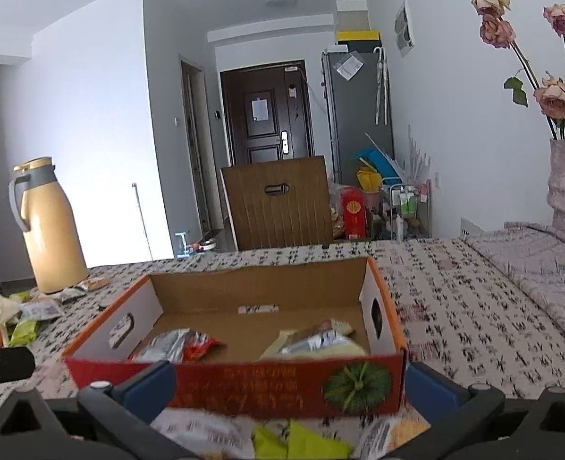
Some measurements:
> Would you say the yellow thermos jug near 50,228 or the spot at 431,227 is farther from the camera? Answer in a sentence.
When the yellow thermos jug near 50,228 and the spot at 431,227 are compared by camera distance, the farther is the spot at 431,227.
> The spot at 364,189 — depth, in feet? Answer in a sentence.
The spot at 364,189 lies at roughly 8.9 feet from the camera.
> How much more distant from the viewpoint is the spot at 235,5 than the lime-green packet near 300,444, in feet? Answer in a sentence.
The depth gap between the lime-green packet near 300,444 and the farther spot at 235,5 is 10.6 feet.
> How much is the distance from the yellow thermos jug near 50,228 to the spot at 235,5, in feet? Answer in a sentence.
The actual distance between the yellow thermos jug near 50,228 and the spot at 235,5 is close to 12.4 feet.
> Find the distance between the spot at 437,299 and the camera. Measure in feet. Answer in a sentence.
The estimated depth of the spot at 437,299 from the camera is 1.5 feet.
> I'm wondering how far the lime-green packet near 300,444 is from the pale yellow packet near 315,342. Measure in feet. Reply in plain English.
Straight-line distance, the pale yellow packet near 315,342 to the lime-green packet near 300,444: 0.3 feet.
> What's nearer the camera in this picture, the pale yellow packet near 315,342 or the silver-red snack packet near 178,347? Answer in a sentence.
The pale yellow packet near 315,342 and the silver-red snack packet near 178,347 differ in depth, and the closer of them is the pale yellow packet.
